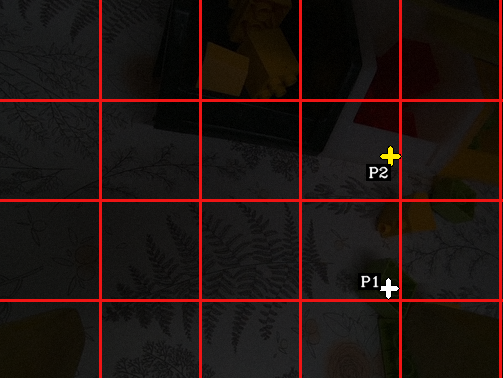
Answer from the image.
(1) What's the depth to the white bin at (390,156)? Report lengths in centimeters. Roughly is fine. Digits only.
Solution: 26
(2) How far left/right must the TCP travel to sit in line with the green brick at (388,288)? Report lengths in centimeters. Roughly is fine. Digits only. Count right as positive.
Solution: 11
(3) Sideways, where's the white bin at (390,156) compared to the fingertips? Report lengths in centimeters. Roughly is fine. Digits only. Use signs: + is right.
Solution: 12
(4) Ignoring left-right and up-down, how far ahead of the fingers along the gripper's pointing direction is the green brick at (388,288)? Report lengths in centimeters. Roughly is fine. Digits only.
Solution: 12
